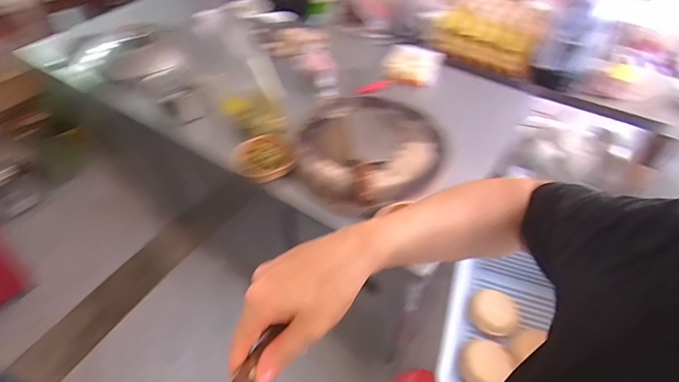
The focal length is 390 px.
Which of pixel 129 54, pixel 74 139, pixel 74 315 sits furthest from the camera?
pixel 74 139

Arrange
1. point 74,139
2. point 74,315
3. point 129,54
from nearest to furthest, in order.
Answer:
1. point 129,54
2. point 74,315
3. point 74,139

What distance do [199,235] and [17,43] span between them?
4.028 feet

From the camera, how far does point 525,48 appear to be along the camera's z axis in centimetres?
135.1

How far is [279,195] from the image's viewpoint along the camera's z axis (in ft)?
2.66

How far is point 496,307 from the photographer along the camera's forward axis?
962 millimetres

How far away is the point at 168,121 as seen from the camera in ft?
3.33

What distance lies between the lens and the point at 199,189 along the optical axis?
1.44 metres

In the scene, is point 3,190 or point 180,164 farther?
point 3,190

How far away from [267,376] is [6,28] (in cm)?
213.3

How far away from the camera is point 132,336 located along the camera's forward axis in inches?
54.41

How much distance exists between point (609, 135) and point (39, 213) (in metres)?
2.18

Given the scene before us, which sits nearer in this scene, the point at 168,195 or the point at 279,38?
the point at 279,38

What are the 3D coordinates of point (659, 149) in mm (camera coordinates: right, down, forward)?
(1030, -134, 1253)

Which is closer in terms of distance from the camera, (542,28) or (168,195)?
(542,28)

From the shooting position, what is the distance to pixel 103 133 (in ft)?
4.91

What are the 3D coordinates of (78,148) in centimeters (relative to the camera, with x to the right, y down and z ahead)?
(-106.6, -17.2, 158.7)

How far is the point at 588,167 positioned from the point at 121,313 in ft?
5.83

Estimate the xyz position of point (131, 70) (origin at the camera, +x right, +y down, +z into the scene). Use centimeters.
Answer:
(-61.9, -35.6, 115.5)

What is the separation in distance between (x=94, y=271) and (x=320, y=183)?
120.2 cm

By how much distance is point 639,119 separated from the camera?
1.21m

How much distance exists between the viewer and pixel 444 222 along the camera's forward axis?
301 millimetres

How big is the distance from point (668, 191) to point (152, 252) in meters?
1.89
